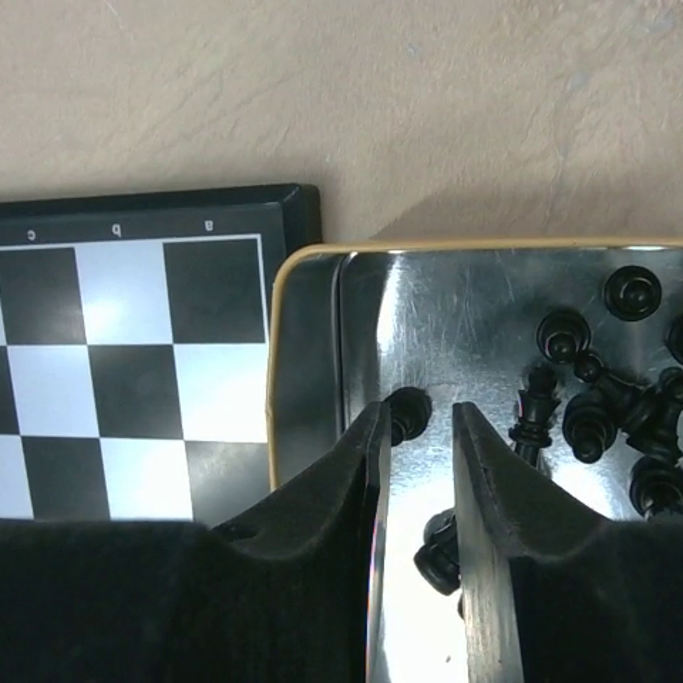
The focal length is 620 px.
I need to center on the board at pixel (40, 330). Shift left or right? Left.
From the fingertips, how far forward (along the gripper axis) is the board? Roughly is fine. 2 inches.
